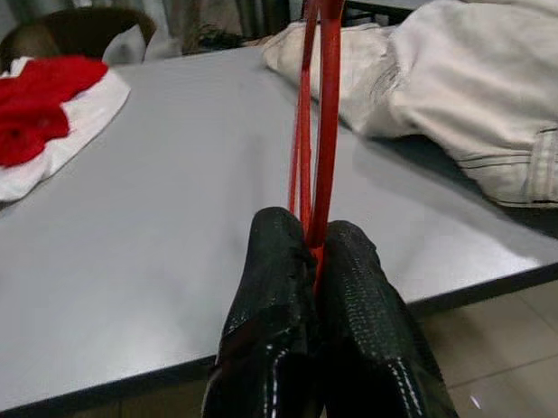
- pixel (161, 161) z distance from camera: 36.0 cm.
- pixel (137, 300) observed depth: 21.6 cm.
- lens-to-pixel (357, 282) distance: 6.6 cm.
- d(pixel (357, 282), pixel (40, 373)): 19.0 cm.
- estimated depth of pixel (40, 373): 18.2 cm.
- pixel (550, 373) camera range: 84.8 cm.
